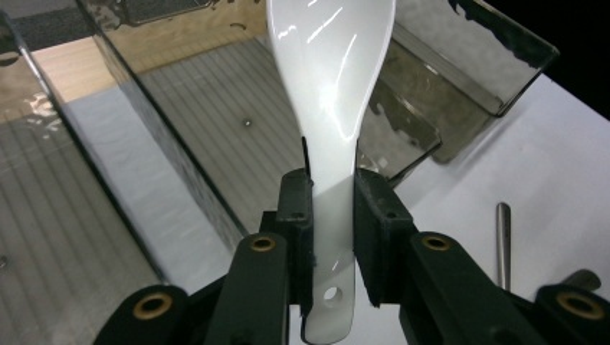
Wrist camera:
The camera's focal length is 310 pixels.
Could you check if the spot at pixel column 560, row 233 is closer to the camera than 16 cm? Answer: no
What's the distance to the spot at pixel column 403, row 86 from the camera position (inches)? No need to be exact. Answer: 11 in
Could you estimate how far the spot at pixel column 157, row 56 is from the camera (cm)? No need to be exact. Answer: 30 cm
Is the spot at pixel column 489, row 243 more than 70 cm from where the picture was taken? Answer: no
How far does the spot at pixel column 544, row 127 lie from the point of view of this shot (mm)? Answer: 371 mm
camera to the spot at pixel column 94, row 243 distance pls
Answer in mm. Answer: 210 mm
